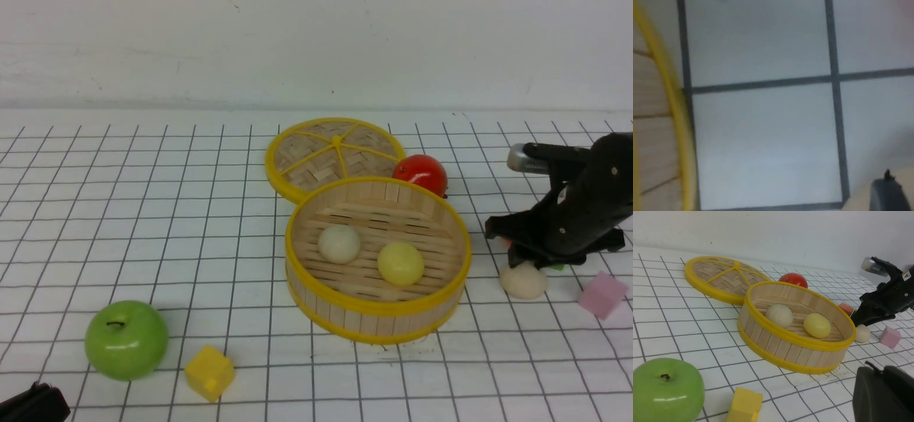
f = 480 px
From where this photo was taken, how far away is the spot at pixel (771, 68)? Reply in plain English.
Somewhere near 16.4 centimetres.
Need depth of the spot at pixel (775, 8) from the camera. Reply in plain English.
16.4 centimetres, roughly.
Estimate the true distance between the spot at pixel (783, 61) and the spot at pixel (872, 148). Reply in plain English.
approx 4.1 centimetres
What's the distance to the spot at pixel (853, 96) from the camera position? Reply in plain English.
16.0 centimetres from the camera.
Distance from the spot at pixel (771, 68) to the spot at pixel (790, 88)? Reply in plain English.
Close to 0.9 centimetres.
